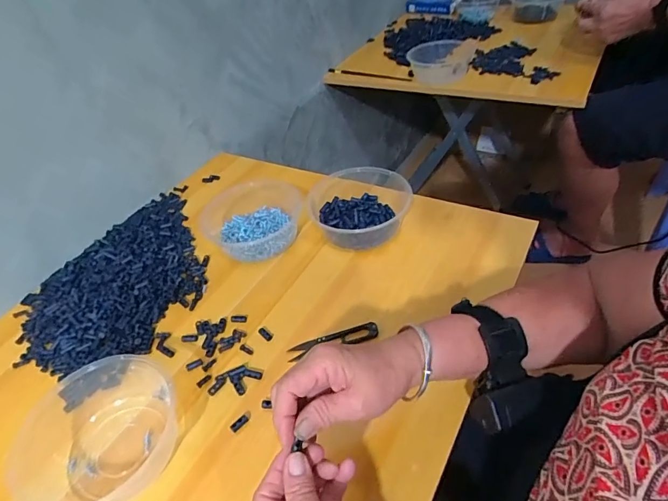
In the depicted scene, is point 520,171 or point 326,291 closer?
point 326,291

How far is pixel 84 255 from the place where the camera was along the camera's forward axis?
61.5 cm

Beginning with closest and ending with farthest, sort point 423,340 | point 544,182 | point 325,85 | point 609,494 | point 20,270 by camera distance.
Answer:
point 609,494
point 423,340
point 20,270
point 325,85
point 544,182

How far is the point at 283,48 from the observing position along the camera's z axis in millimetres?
824

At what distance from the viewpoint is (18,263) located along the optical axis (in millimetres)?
561

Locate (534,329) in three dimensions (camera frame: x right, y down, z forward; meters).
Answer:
(0.164, 0.065, 0.344)

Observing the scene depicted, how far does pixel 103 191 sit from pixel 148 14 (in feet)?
0.85

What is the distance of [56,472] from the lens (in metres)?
0.40

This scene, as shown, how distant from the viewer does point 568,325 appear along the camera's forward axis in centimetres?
34.3

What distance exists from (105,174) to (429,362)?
537 millimetres

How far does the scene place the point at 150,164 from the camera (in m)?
0.67

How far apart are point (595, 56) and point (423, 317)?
63.8 centimetres

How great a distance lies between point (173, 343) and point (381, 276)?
0.846ft

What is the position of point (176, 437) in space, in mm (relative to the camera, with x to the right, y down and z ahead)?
(-152, 181, 408)

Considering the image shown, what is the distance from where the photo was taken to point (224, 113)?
77.3cm

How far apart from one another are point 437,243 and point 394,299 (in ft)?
0.37

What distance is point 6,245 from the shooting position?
0.54 m

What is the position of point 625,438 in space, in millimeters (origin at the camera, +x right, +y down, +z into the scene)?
(160, 103, 231)

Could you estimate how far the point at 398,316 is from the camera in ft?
1.57

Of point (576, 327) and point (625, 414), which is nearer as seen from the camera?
point (625, 414)

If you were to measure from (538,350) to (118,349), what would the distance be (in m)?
0.44

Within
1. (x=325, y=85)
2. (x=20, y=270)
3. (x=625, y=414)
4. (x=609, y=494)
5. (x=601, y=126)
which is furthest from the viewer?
(x=325, y=85)

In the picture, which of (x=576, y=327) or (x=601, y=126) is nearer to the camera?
(x=576, y=327)
